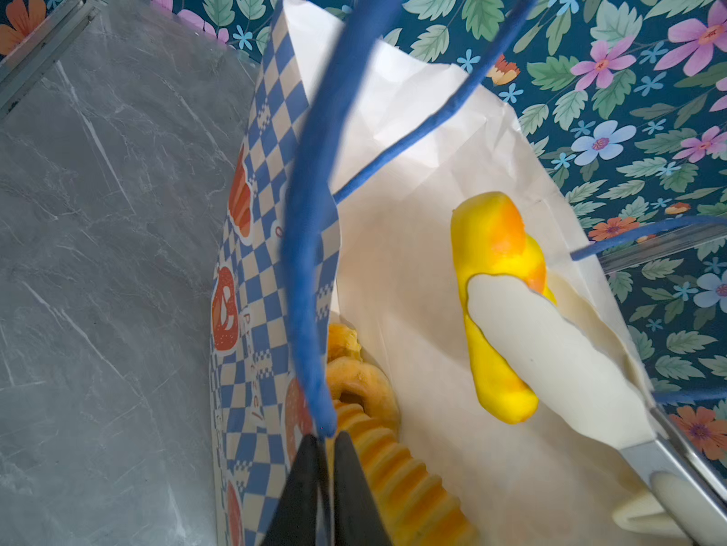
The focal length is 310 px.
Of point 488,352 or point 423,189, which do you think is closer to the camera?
point 488,352

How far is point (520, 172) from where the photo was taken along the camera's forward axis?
0.657 feet

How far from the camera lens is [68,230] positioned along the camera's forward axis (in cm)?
27.9

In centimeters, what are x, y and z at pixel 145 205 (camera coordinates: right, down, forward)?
(-25.3, -7.3, 32.7)

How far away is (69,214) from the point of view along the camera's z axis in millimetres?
284

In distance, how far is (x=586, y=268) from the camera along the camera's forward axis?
0.613 feet

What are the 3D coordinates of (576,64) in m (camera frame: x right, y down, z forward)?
(0.315, -0.291, 0.498)

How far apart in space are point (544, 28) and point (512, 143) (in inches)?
15.56

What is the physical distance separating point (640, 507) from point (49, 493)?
39.6 cm

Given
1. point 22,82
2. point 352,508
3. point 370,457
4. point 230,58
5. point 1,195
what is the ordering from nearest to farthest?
point 352,508 < point 370,457 < point 1,195 < point 22,82 < point 230,58

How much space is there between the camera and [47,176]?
0.284 m

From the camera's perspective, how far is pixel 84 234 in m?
0.286

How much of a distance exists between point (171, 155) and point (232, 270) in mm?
296

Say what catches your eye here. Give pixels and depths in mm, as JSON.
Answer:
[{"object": "yellow-orange long roll", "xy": [495, 265], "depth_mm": 153}]

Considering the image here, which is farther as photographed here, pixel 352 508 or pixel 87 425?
pixel 87 425

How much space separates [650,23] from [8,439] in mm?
826

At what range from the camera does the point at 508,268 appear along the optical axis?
0.501 feet

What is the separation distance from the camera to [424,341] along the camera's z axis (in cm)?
28.8
